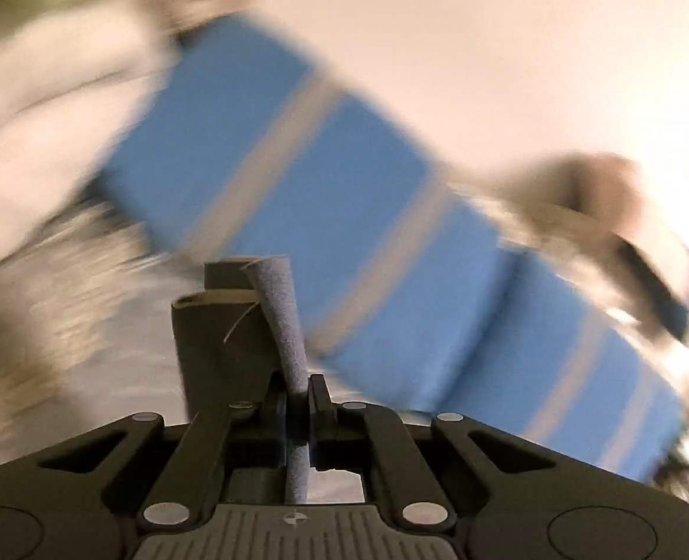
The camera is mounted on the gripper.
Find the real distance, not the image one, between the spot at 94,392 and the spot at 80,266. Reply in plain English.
~15.6 centimetres
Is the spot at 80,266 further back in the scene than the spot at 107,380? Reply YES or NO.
YES.
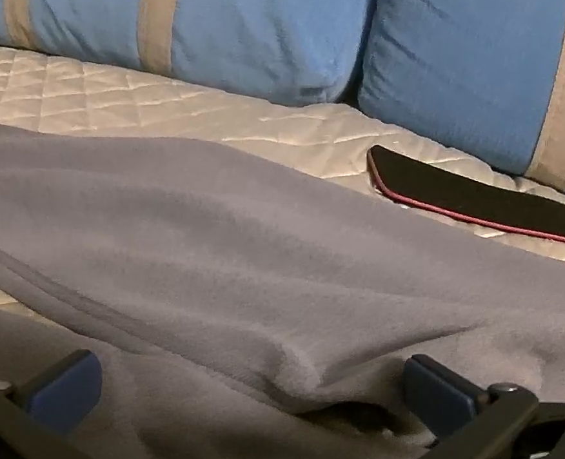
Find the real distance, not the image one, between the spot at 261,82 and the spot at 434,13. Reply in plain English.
~17.1 centimetres
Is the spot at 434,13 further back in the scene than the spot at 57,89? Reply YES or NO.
NO.
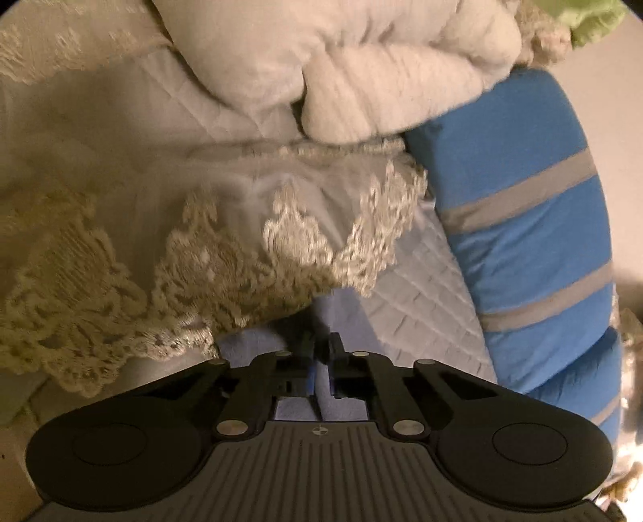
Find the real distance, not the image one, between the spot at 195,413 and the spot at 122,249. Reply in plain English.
~9.0 centimetres
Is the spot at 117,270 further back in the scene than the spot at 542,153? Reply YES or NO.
NO.
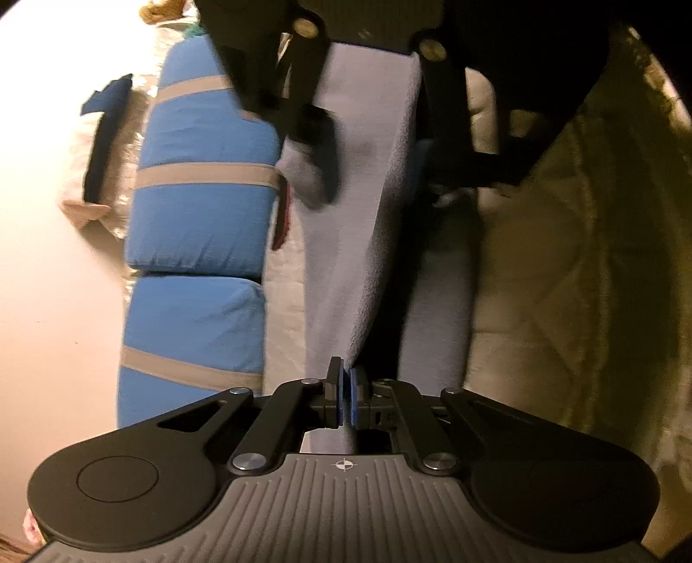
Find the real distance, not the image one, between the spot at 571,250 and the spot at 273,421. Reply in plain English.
~12.9 centimetres
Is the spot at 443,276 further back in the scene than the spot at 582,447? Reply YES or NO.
YES.
